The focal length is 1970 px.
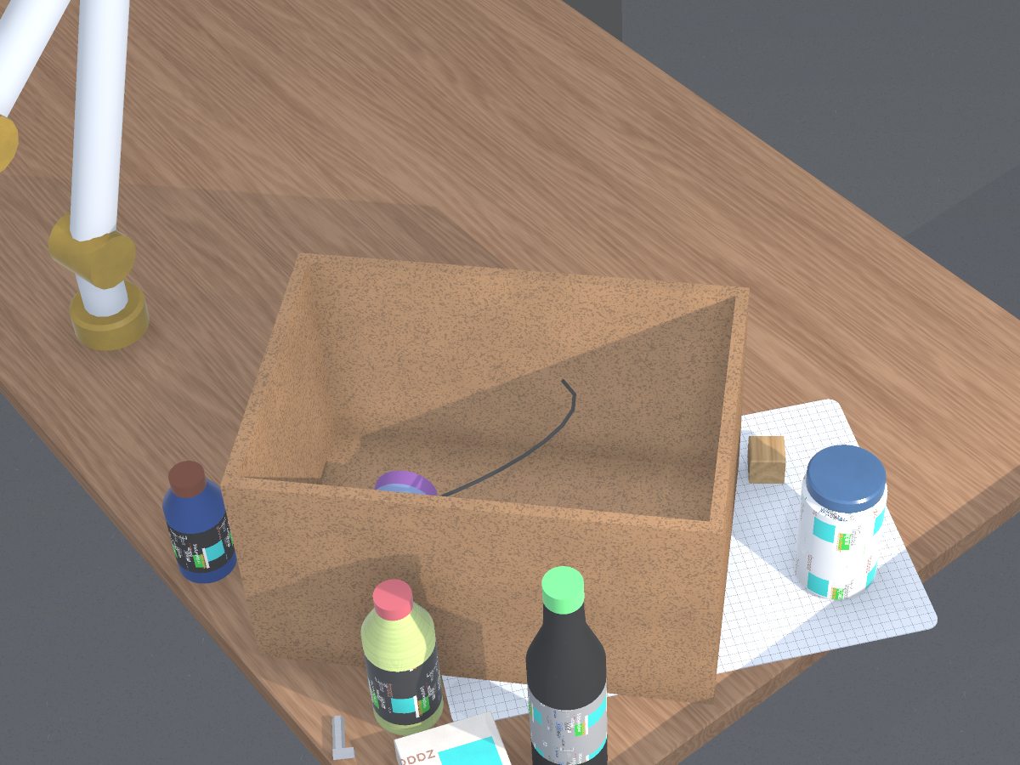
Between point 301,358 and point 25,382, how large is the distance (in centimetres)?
36.4

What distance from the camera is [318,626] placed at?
1.607 m

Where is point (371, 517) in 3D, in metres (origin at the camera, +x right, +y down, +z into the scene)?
(-0.104, 0.102, 1.490)

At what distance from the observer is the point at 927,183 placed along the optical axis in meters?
2.946

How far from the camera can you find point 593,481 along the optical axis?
1763 mm

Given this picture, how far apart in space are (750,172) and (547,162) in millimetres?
212

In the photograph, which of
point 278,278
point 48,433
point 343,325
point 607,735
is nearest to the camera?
point 607,735

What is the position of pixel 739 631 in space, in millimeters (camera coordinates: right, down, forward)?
(192, 208, 1647)

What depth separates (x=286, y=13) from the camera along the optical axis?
227.4 centimetres

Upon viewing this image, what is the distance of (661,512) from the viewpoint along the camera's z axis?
173.5 cm

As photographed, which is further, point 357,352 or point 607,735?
point 357,352

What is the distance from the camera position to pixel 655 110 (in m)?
2.124

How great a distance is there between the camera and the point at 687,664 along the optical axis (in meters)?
1.564

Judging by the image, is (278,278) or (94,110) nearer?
(94,110)

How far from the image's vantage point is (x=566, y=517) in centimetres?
145.6

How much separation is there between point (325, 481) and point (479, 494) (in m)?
0.141

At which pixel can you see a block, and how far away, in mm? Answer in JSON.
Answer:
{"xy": [766, 460], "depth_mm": 1734}

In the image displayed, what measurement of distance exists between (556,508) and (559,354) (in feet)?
0.846
